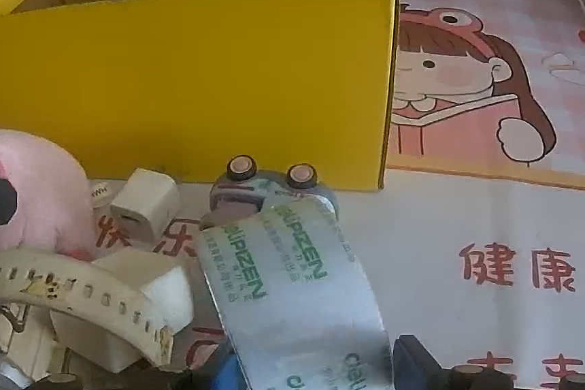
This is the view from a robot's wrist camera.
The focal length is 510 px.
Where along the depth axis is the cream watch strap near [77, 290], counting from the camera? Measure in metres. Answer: 0.152
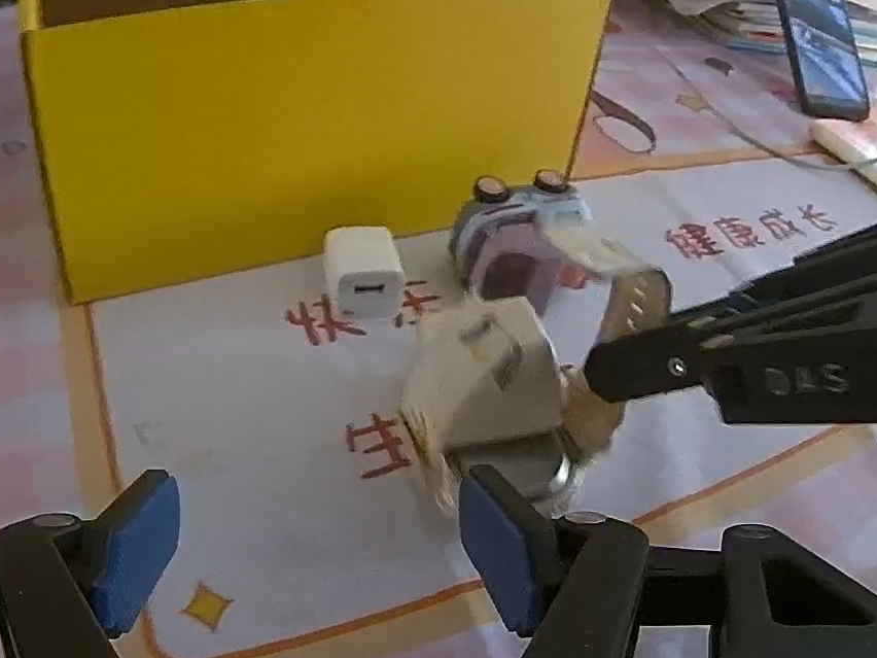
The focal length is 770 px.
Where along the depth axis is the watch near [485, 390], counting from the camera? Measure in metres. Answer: 0.204
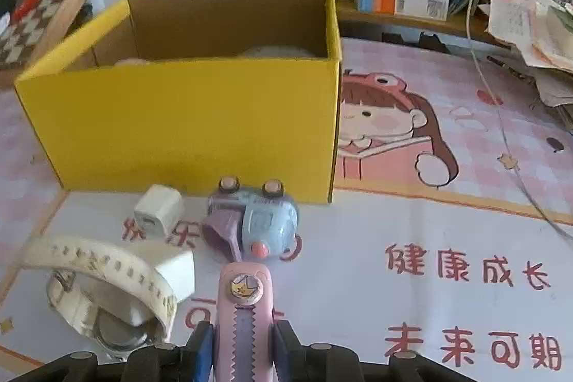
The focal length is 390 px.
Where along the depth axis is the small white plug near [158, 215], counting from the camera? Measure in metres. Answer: 0.264
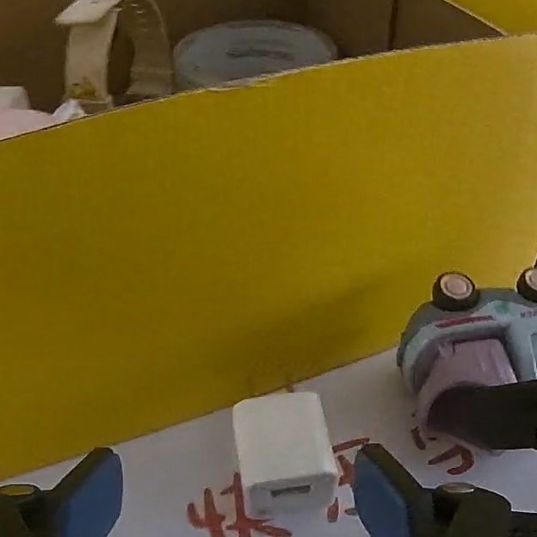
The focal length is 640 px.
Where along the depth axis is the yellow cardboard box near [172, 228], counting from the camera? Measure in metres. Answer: 0.151
